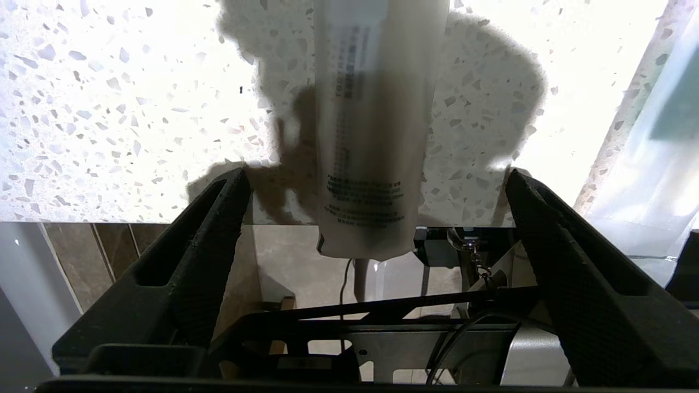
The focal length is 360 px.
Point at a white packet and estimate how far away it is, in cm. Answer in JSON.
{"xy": [379, 36], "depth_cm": 9.3}
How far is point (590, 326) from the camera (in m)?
0.088
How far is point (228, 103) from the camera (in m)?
0.118
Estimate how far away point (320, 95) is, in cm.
10.9
